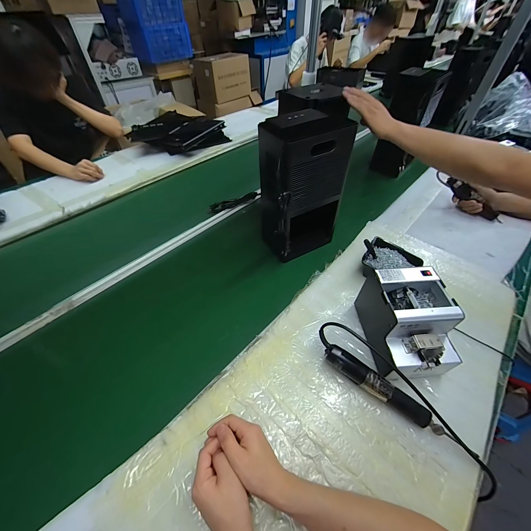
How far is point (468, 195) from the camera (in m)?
0.825
